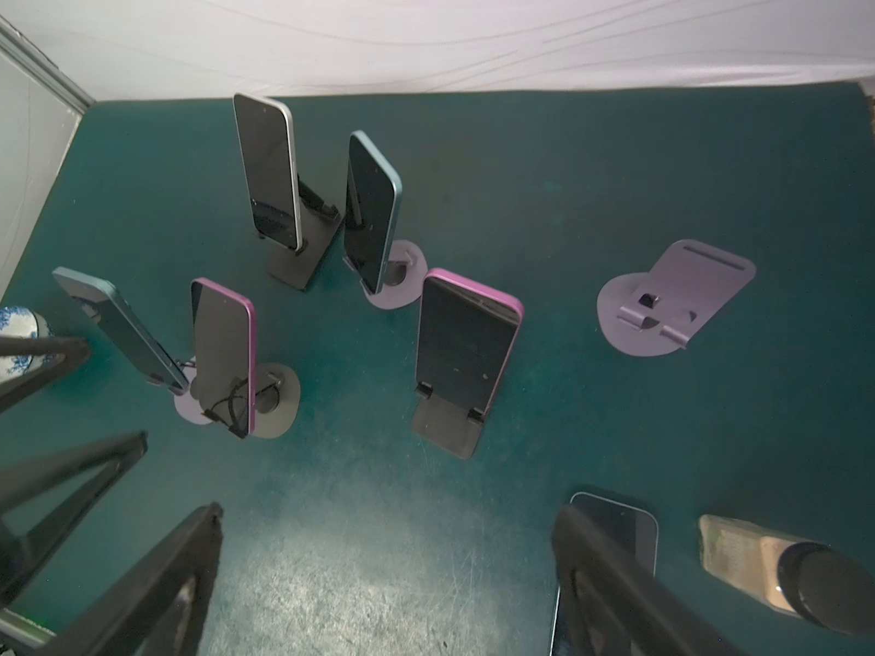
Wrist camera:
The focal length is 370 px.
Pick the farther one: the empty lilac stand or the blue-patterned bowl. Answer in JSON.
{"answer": "blue-patterned bowl"}

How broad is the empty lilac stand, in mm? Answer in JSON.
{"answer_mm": 73}

